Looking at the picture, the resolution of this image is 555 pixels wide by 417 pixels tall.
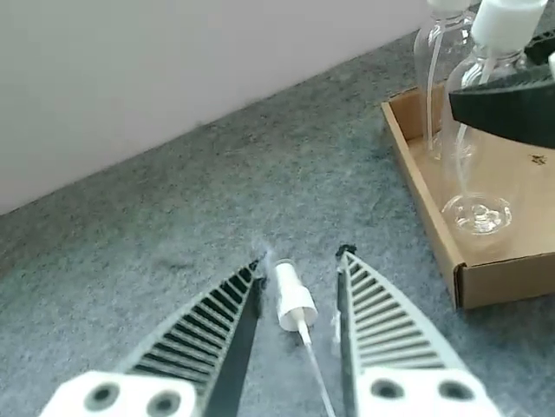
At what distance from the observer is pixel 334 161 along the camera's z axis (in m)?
0.32

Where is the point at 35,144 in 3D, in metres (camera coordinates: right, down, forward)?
(-0.254, -0.066, 0.413)

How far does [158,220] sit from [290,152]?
13.2cm

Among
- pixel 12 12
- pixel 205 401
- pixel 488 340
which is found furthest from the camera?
pixel 12 12

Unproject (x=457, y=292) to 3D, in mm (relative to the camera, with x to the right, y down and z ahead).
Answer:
(90, 42, 195)

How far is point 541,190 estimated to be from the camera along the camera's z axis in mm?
237

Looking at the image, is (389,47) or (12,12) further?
(389,47)

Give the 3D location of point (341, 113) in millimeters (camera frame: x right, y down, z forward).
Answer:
(59, -87, 363)

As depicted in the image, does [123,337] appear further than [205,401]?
Yes

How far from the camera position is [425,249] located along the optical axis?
0.24 meters

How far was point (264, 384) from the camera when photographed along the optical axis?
0.22m

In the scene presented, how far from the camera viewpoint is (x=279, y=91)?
42.6 centimetres

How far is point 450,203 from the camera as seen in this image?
0.822 ft

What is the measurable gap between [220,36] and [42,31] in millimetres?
159

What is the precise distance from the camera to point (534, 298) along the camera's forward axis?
0.653 feet

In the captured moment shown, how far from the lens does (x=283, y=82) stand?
426 mm

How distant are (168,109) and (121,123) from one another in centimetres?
5.2

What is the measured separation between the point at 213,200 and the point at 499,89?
0.809ft

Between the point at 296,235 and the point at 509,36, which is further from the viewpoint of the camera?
the point at 296,235

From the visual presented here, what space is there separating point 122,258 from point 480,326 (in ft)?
0.87

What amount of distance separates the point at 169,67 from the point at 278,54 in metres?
0.11

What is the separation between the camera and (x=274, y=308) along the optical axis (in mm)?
246

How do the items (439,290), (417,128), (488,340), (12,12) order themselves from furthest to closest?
(12,12), (417,128), (439,290), (488,340)
